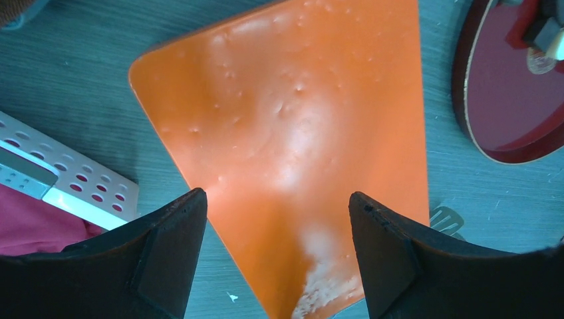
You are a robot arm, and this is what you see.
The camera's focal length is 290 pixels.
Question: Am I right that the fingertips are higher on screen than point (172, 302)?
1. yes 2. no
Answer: 1. yes

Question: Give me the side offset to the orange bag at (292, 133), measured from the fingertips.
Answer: Right: 0.010 meters

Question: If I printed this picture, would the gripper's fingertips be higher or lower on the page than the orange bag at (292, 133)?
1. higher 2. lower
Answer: 2. lower

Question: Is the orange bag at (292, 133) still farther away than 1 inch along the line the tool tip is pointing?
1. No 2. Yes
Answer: 2. Yes

